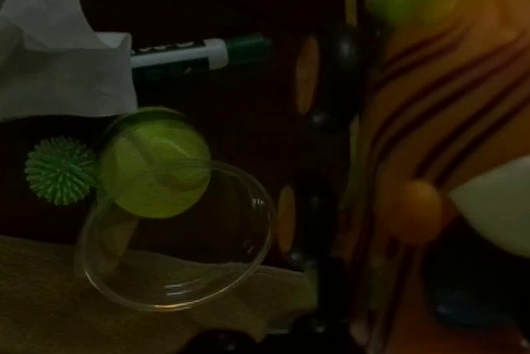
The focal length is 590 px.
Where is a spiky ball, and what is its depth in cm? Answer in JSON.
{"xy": [62, 170], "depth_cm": 32.9}
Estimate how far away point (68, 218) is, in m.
0.38
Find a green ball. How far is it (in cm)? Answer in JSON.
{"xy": [157, 173], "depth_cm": 31.3}
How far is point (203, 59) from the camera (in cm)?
33.5
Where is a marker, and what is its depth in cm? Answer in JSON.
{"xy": [182, 59], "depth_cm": 33.0}
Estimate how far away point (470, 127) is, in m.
0.13
